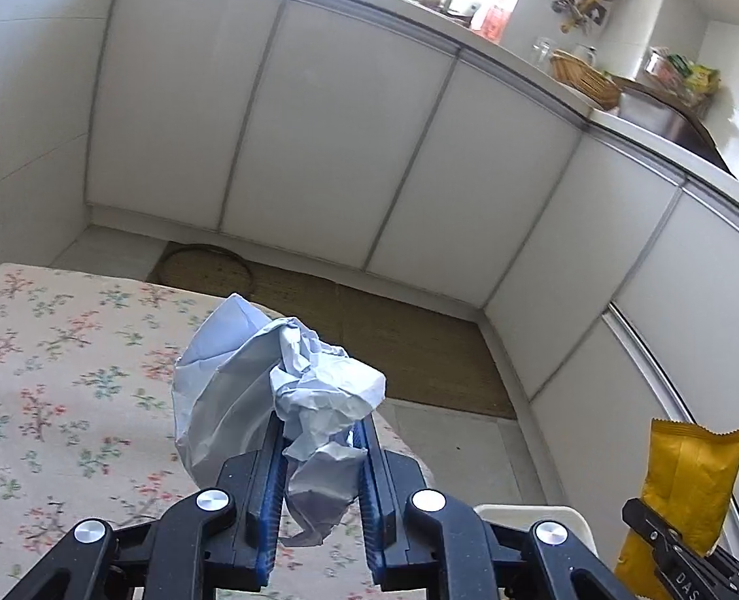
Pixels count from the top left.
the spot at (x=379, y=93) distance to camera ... 82.9 cm
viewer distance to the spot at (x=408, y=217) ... 102.3 cm
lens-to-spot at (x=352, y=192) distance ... 96.5 cm
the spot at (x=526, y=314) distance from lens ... 102.1 cm
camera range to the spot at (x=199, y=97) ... 77.4 cm
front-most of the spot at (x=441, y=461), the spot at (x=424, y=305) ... the spot at (x=441, y=461)
